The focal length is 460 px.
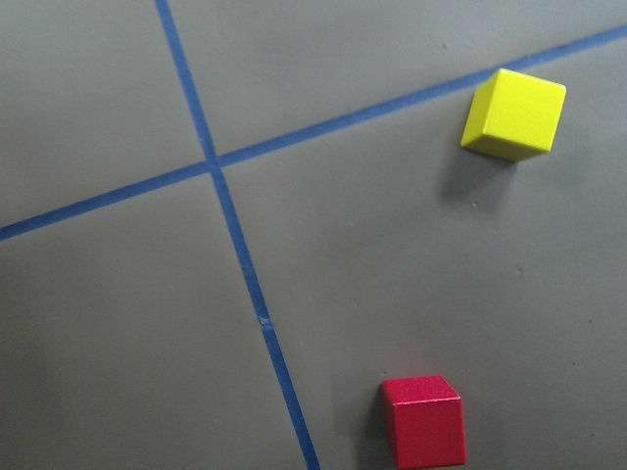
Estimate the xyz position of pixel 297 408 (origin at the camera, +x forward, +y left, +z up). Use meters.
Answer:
(0.363, 0.013, -0.137)

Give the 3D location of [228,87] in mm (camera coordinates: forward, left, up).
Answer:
(362, 68, 119)

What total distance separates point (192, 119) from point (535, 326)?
1.049ft

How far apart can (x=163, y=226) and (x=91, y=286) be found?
0.074 m

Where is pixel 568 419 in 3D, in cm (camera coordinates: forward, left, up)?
(36.6, -20.5, -14.7)

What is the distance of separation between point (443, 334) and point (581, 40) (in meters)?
0.262

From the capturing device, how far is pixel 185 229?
0.362 metres

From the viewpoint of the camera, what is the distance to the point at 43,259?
1.183ft

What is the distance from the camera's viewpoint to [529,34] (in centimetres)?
36.5

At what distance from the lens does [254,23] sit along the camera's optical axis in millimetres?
363

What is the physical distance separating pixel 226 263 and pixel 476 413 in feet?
0.764

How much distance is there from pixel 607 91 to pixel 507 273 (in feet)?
0.552

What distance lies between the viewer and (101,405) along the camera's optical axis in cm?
36.1

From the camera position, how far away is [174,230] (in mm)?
362

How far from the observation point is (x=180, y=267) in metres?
0.362

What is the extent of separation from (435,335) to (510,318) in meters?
0.062

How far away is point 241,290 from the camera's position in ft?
1.189

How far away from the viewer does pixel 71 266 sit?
361 mm
